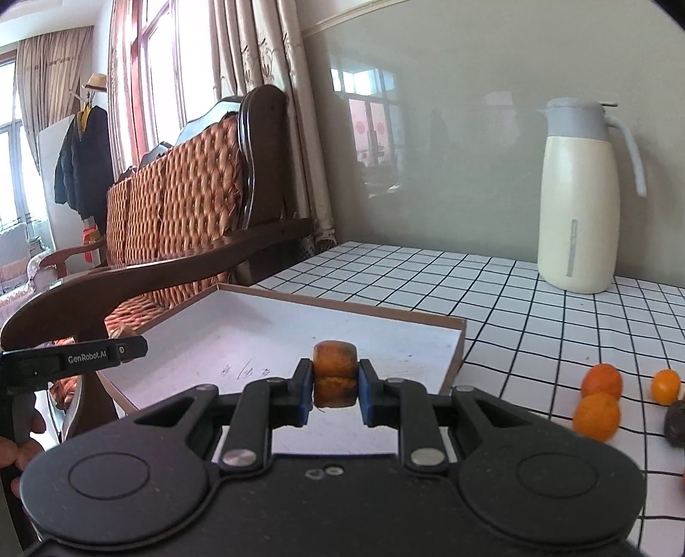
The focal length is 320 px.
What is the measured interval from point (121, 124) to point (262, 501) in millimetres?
2102

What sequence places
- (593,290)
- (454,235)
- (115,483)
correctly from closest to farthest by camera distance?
(115,483) → (593,290) → (454,235)

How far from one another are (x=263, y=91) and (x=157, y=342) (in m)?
0.576

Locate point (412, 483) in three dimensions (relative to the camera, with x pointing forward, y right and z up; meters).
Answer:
(0.050, 0.014, -0.035)

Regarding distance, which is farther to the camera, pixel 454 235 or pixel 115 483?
pixel 454 235

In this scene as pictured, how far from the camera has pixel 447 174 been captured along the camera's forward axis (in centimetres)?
55.5

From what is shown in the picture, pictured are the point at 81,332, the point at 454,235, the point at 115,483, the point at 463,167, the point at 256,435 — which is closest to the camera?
the point at 115,483

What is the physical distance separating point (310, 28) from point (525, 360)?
2.688ft

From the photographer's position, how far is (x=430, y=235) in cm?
62.6

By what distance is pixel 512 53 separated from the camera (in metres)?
0.376

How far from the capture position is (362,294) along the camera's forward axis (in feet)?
1.485

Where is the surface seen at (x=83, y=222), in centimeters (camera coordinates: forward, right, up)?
(176.1, -185.5, 50.3)

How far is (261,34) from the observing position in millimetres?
597

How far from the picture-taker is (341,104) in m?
0.637

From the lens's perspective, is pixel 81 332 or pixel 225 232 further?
pixel 225 232

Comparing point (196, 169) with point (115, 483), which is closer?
point (115, 483)

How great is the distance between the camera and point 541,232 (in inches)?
15.51

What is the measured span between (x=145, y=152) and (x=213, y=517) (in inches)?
83.31

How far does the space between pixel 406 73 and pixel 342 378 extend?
627mm

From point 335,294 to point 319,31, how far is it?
0.638m

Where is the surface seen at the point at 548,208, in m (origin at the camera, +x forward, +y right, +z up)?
(0.365, 0.295, 0.115)

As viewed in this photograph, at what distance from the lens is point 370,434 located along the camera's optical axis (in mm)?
218

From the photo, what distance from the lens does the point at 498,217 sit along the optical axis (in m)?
0.521
